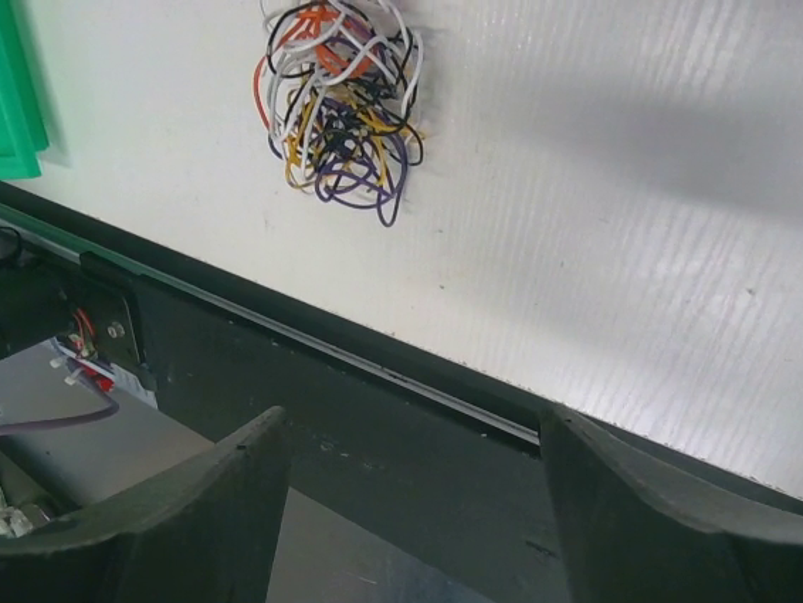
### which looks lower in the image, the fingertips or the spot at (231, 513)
the spot at (231, 513)

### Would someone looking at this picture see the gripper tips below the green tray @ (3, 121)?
yes

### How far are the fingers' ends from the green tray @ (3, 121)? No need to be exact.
approximately 37cm

